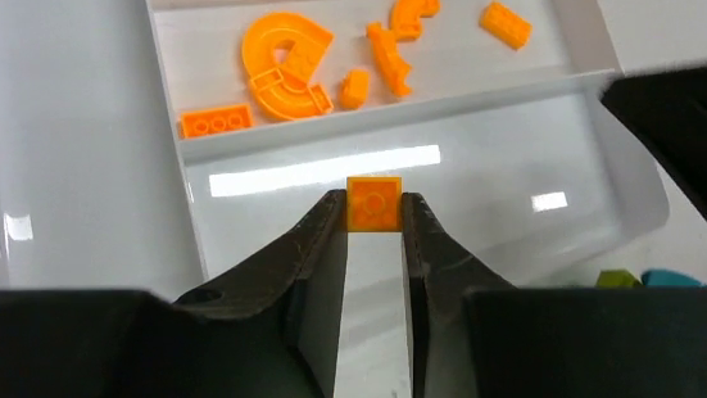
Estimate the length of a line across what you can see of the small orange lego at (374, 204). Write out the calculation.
Physical span ~ 1.6 cm
Endpoints: (374, 177), (374, 231)
Span in the image = 231 - 177 = 54 px
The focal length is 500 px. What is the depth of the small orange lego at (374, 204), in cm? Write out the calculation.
Distance from the camera = focal length * physical span / span in the image = 500 * 1.6 / 54 = 14.8 cm
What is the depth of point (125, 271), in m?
0.220
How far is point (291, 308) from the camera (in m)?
0.069
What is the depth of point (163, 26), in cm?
24.9
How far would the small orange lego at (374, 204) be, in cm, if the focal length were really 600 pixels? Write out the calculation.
Distance from the camera = focal length * physical span / span in the image = 600 * 1.6 / 54 = 17.8 cm
